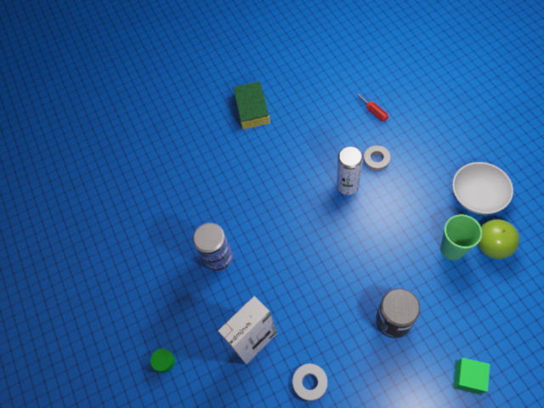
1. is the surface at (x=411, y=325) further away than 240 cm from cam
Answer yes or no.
no
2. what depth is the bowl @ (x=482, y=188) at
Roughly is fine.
Approximately 120 cm.
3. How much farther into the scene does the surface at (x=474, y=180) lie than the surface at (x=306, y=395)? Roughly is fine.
Looks like 19 cm.
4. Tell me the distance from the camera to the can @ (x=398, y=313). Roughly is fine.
Approximately 99 cm.
